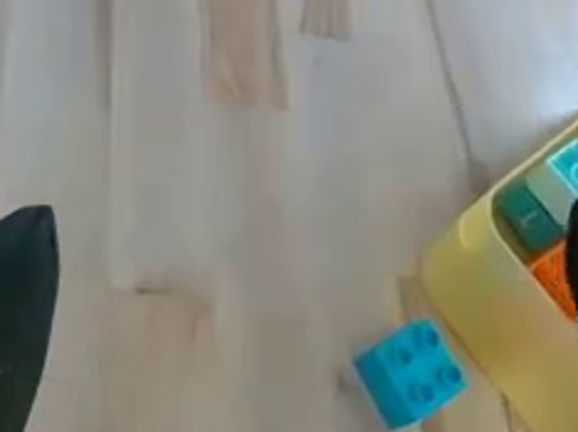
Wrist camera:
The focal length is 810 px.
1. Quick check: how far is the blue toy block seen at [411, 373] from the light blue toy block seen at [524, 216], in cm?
11 cm.
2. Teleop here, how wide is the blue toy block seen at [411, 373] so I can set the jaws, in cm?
4 cm.
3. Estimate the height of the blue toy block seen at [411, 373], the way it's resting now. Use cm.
2 cm.
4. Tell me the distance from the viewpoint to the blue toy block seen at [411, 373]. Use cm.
32 cm.
